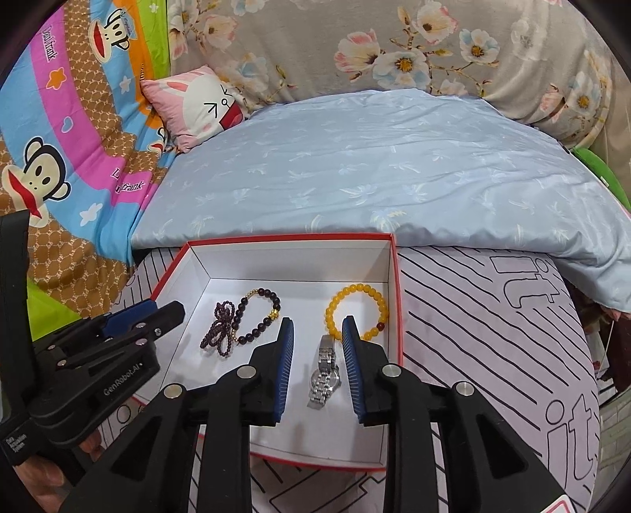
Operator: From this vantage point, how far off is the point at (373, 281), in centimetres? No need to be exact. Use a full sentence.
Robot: The point at (373, 281) sits 25 centimetres from the camera.
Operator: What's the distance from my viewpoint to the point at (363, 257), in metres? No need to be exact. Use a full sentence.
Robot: The estimated depth of the point at (363, 257) from the camera is 0.23 metres.
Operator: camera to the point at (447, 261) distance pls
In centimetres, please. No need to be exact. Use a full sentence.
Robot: Measured from the camera, the point at (447, 261) is 25 centimetres away.
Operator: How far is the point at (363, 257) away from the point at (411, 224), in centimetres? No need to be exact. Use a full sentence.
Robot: The point at (411, 224) lies at a distance from the point at (363, 257) of about 8 centimetres.
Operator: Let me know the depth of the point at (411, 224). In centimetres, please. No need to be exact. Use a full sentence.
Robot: Measured from the camera, the point at (411, 224) is 26 centimetres away.
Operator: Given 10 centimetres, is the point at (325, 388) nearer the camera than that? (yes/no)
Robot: No.
